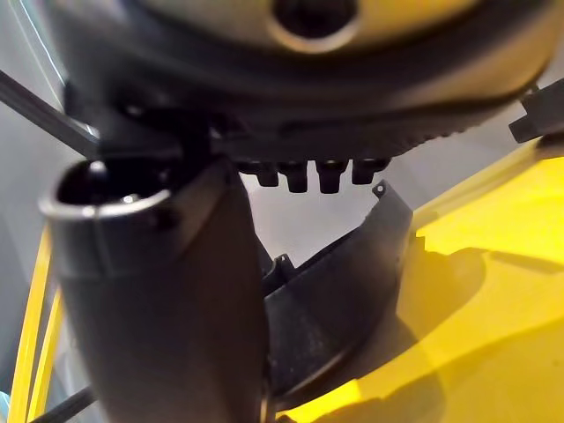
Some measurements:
Operator: Give a pixel on any housing, and its distance along the optical axis in inches. Write "not visible" for anything that's not in the picture.
Robot: (344, 300), 5.3 inches
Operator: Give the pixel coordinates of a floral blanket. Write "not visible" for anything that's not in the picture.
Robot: not visible
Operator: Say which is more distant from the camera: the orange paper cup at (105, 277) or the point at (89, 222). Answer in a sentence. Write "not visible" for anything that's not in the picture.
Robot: not visible
Operator: Where along the depth axis is the point at (401, 304), counting from the camera? Answer in a sentence.
Robot: The point at (401, 304) appears at a camera distance of 5.7 inches.
